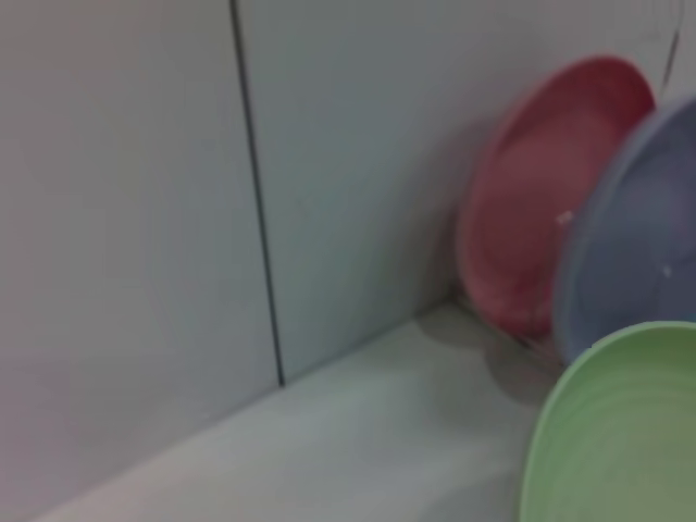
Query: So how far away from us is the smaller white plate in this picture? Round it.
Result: I can't answer that: there isn't a smaller white plate in the photo.
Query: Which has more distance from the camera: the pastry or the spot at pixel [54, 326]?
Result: I don't see any pastry in this image.
Query: Say the depth of the spot at pixel [215, 297]. Round it.
Result: I'd say 39 centimetres.
